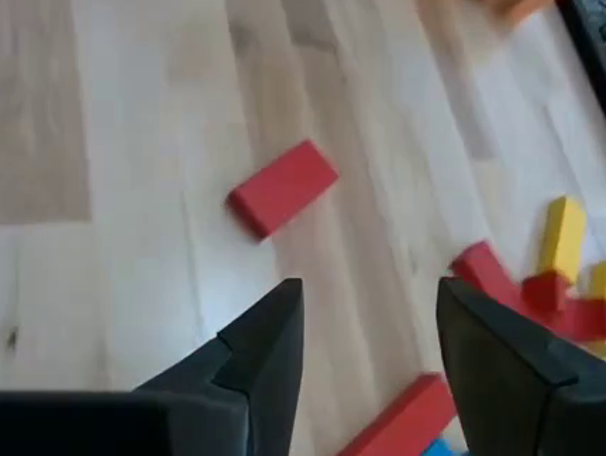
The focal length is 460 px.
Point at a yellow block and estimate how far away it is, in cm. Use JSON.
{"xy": [565, 220], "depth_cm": 36.2}
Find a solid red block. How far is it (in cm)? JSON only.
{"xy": [478, 267], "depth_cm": 30.0}
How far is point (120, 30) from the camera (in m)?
0.25
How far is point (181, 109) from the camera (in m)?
0.25
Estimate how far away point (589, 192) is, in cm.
42.1
